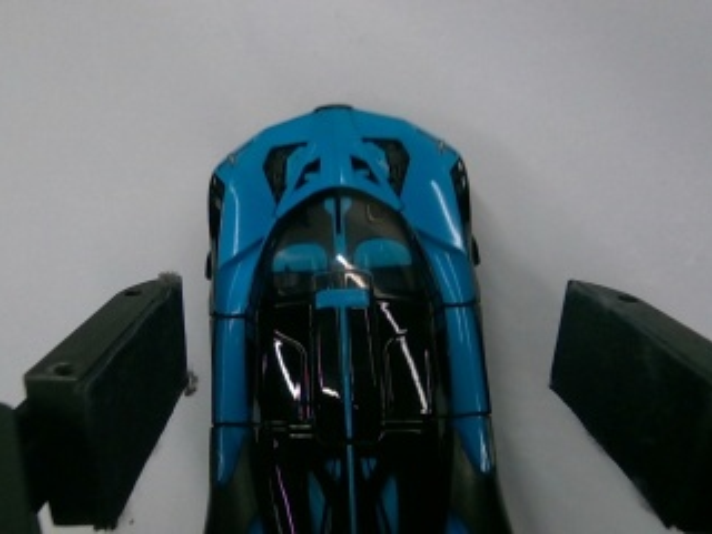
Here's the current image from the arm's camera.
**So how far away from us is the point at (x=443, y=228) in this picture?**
11.8 centimeters, roughly.

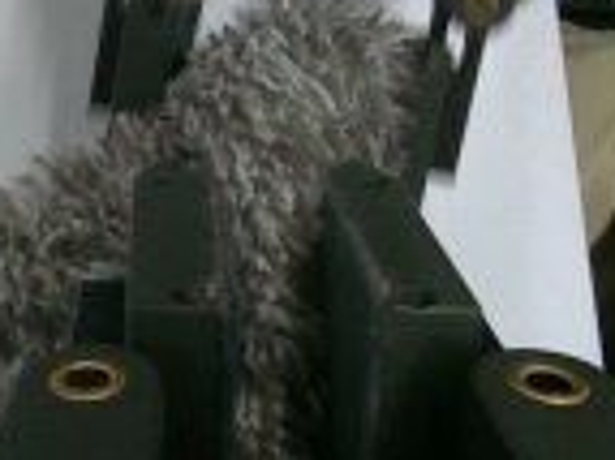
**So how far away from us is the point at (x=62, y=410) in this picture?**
6.4 centimeters, roughly.

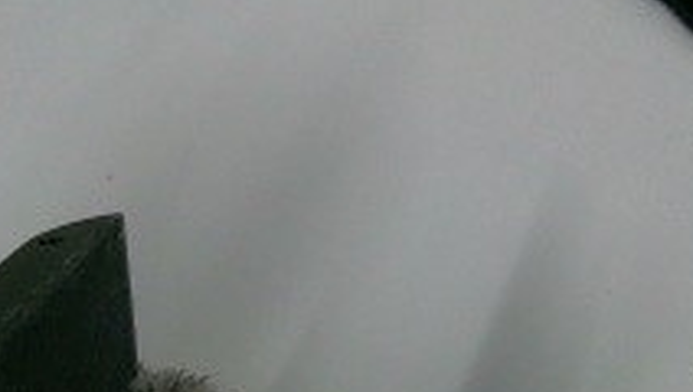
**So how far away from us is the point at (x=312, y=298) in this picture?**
14.4 centimeters, roughly.

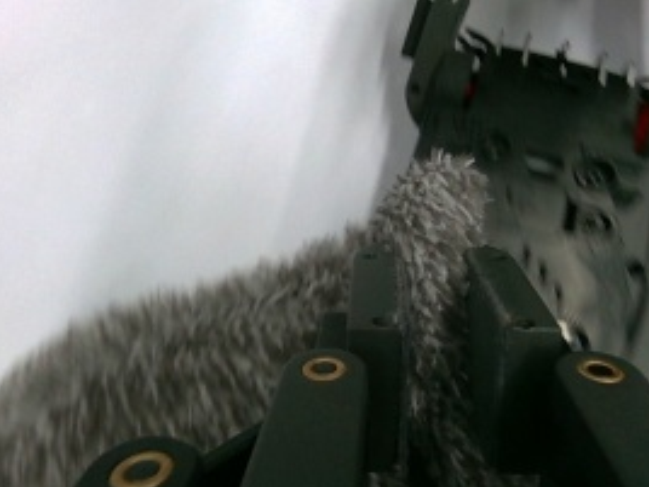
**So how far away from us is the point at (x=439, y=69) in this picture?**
14.4 centimeters, roughly.

